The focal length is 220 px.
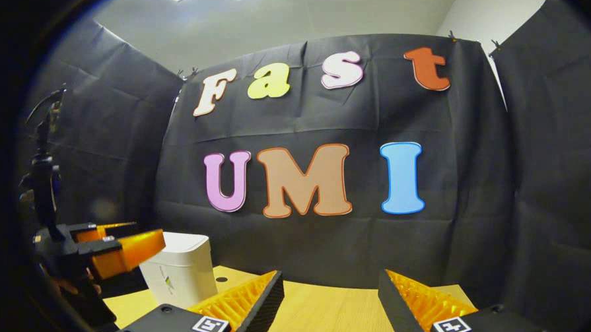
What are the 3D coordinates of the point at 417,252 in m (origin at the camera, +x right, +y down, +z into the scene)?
(0.430, 0.340, 0.623)

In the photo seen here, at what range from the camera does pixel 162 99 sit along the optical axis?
1.196m

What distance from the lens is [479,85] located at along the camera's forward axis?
652mm

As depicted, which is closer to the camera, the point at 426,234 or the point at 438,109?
the point at 426,234

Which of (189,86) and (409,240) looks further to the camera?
(189,86)

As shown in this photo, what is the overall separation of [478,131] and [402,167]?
0.387 metres

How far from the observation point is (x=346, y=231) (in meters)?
0.728

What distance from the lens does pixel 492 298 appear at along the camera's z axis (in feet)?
1.448

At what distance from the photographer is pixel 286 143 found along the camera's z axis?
0.854 meters

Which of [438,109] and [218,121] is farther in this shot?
[218,121]

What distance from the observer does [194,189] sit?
98.1 cm

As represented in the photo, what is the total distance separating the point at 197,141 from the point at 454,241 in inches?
49.53

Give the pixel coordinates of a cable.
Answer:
(46,103)

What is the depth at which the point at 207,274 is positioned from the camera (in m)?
0.503

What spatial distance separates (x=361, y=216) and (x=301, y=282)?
0.408 metres

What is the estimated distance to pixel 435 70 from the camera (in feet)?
2.453

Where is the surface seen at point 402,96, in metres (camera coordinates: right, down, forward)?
(0.405, -0.328, 0.748)

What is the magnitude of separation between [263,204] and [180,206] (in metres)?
0.500
